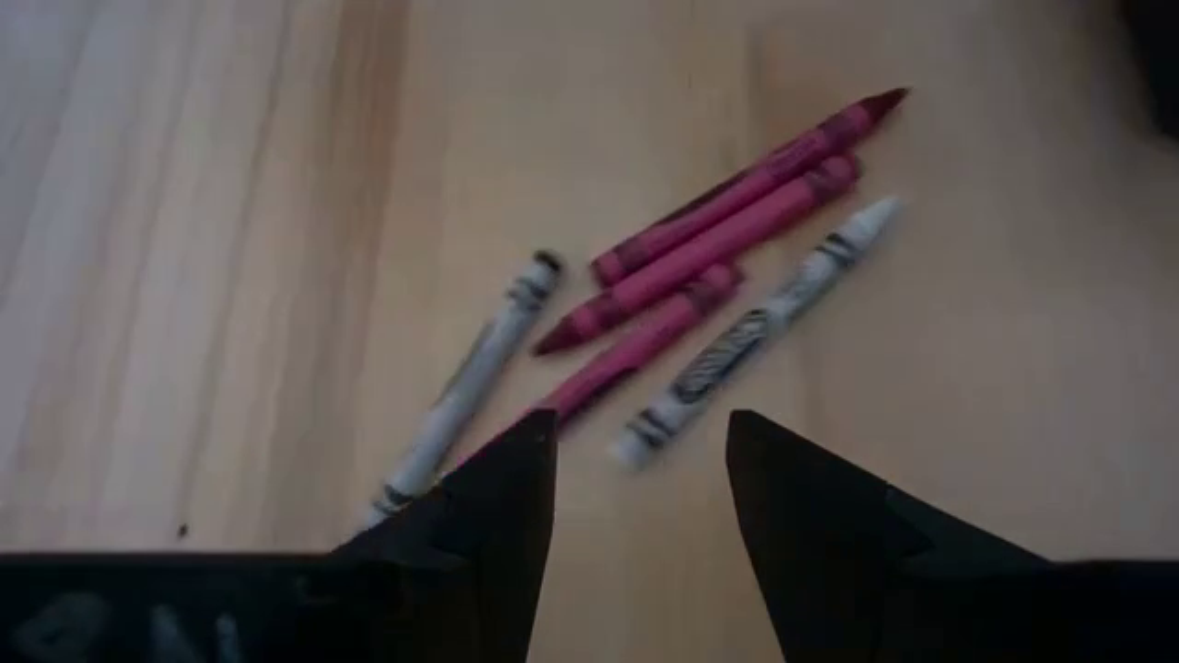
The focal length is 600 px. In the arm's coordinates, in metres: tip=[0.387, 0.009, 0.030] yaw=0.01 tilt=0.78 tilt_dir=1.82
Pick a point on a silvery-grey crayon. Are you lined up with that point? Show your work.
Silvery-grey crayon: at (660, 422)
Going straight down, the gripper lands at: (668, 471)
Offset right in the image ≈ -0.001 m
Offset up in the image ≈ 0.011 m
Image right, in the arm's axes = (cos(yaw), sin(yaw)) = (cos(0.01), sin(0.01)) = (1.000, 0.010)
Image up, in the arm's axes = (-sin(yaw), cos(yaw)) = (-0.010, 1.000)
Move = offset right · image right + offset up · image up = -0.001 · (1.000, 0.010) + 0.011 · (-0.010, 1.000) = (-0.001, 0.011) m
Goal = tip + move = (0.387, 0.009) + (-0.001, 0.011) = (0.386, 0.020) m
Length of the move = √((-0.001)² + 0.011²) = 0.011 m
Lined up (within 0.02 m)? 0.011 < 0.02, so yes
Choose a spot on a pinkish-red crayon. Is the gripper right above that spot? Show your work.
Pinkish-red crayon: at (850, 126)
Going straight down, the gripper lands at: (668, 471)
Offset right in the image ≈ 0.051 m
Offset up in the image ≈ 0.082 m
Image right, in the arm's axes = (cos(yaw), sin(yaw)) = (cos(0.01), sin(0.01)) = (1.000, 0.010)
Image up, in the arm's axes = (-sin(yaw), cos(yaw)) = (-0.010, 1.000)
Move = offset right · image right + offset up · image up = 0.051 · (1.000, 0.010) + 0.082 · (-0.010, 1.000) = (0.050, 0.083) m
Goal = tip + move = (0.387, 0.009) + (0.050, 0.083) = (0.437, 0.092) m
Length of the move = √(0.050² + 0.083²) = 0.097 m
Lined up (within 0.02 m)? 0.097 ≥ 0.02, so no
